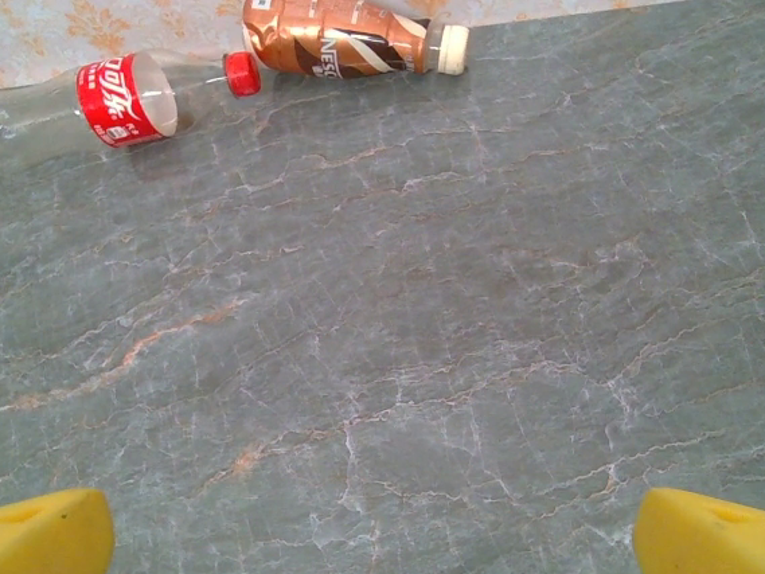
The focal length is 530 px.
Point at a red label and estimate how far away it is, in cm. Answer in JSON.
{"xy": [106, 92], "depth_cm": 37.7}
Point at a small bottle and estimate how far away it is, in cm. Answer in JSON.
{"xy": [143, 97], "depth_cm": 38.0}
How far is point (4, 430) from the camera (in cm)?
34.0
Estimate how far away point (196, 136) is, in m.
0.42
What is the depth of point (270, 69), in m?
0.44
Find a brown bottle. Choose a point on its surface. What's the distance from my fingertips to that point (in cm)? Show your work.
Where the fingertips would meet: at (373, 513), depth ~ 9.3 cm
Brown bottle: at (316, 36), depth ~ 37.4 cm
Forward = object depth - fingertip depth = 37.4 - 9.3 = 28.1 cm
Right of the fingertips ~ -3.9 cm
Down from the fingertips ~ -23.5 cm
Straight-line distance = sqrt(forward**2 + right**2 + down**2) = sqrt(28.1**2 + (-3.9)**2 + (-23.5)**2) = 36.8 cm
